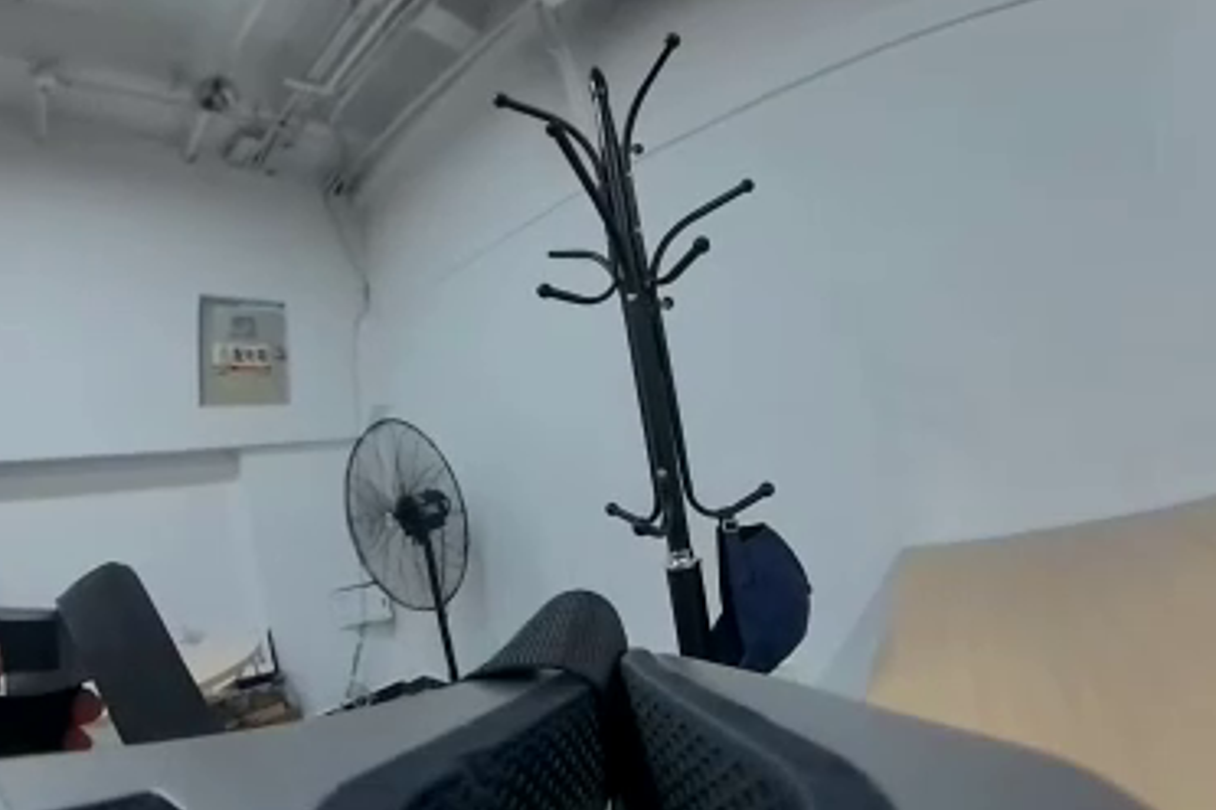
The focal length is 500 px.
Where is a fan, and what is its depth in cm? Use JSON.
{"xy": [403, 507], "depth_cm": 208.5}
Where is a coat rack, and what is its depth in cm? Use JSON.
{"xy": [639, 272], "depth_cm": 72.5}
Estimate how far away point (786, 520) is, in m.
1.478
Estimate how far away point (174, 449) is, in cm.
208.9
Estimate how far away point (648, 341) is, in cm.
72.3
